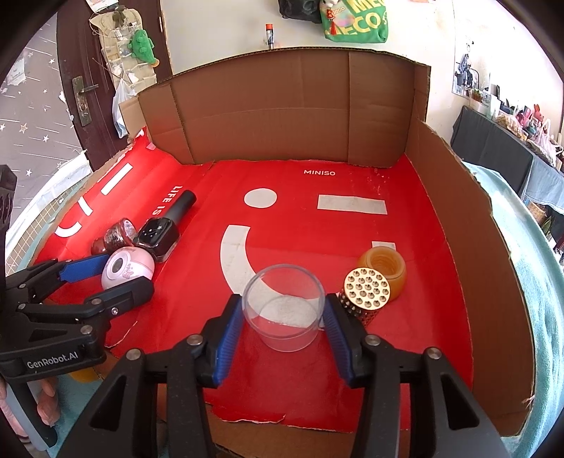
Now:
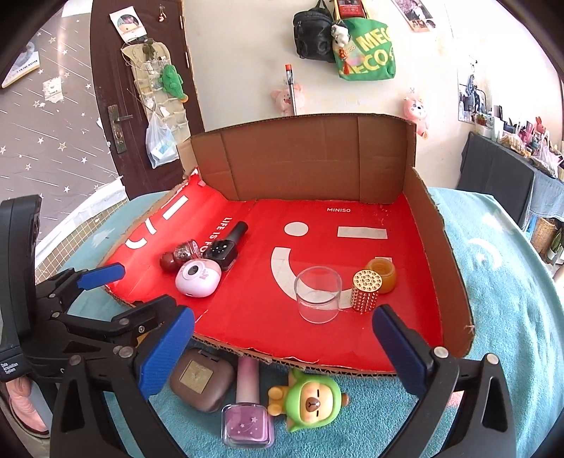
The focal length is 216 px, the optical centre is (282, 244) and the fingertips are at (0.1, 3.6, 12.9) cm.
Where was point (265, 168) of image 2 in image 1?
[224, 121]
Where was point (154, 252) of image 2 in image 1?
[88, 238]
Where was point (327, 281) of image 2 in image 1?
[300, 283]
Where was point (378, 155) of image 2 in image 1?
[374, 104]
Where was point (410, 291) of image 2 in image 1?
[424, 297]
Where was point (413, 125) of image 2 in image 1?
[426, 67]
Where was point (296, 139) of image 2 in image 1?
[263, 80]
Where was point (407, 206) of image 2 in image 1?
[412, 172]
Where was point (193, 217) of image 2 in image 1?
[135, 190]
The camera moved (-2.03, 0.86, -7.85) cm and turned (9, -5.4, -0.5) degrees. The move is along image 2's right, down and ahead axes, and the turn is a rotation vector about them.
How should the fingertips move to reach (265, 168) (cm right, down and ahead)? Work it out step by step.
Same point in image 1: (224, 121)
Lens distortion: too large to triangulate
Estimated depth ~ 33.2 cm
Right of the camera ~ -2.7 cm
Down from the camera ~ -12.2 cm
Offset = (right, down, depth) - fingertips = (-2.7, -12.2, 33.2) - (0.1, 3.6, 12.9) = (-2.8, -15.8, 20.3) cm
Between the fingers? no
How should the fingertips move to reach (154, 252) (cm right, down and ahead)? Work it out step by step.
Same point in image 1: (88, 238)
Lens distortion: too large to triangulate
Estimated depth ~ 27.0 cm
Right of the camera ~ -18.2 cm
Down from the camera ~ 1.1 cm
Offset = (right, down, depth) - fingertips = (-18.2, 1.1, 27.0) - (0.1, 3.6, 12.9) = (-18.3, -2.5, 14.1) cm
Between the fingers? no
